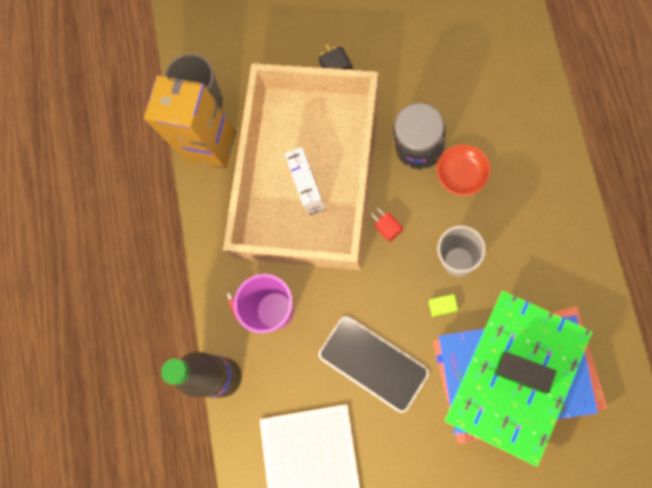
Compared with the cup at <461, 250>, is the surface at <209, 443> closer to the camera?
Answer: No
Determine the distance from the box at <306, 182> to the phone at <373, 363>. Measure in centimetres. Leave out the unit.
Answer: 29.0
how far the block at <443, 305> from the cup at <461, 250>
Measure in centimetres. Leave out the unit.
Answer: 9.3
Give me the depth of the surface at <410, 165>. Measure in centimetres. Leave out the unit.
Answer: 119.1
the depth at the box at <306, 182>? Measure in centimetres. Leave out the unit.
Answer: 115.0
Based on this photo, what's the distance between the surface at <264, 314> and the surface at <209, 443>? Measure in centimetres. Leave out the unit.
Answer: 93.4
